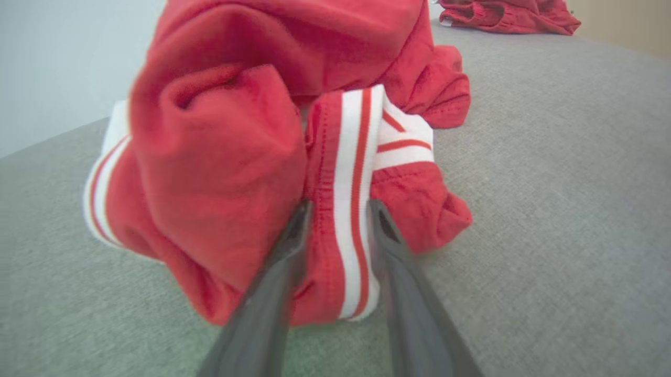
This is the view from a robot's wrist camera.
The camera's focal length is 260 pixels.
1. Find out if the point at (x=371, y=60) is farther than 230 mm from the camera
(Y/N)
N
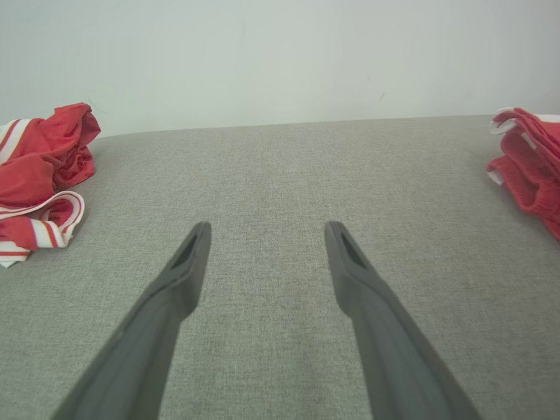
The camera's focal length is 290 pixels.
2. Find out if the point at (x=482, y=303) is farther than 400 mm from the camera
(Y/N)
N
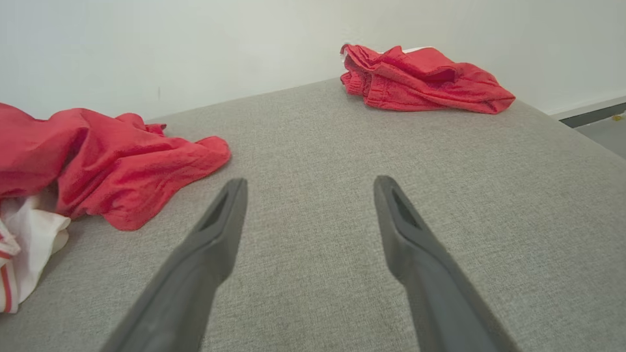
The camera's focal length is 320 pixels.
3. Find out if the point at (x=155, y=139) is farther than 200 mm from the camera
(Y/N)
Y
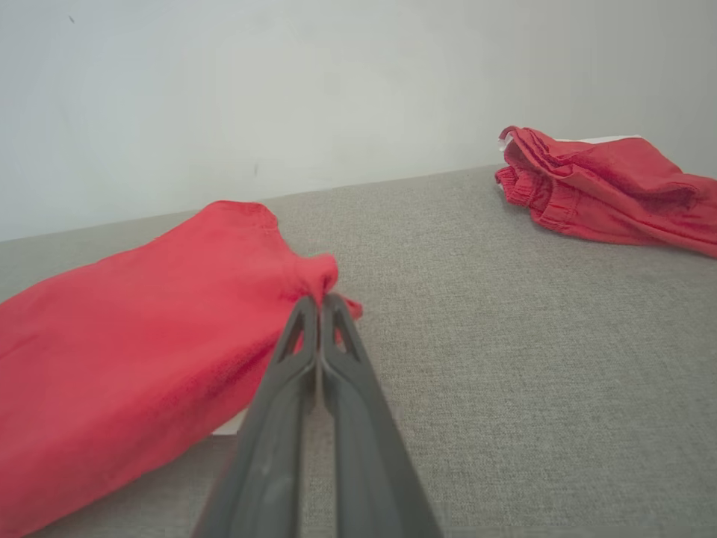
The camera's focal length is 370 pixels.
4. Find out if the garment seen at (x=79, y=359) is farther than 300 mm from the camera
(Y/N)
N
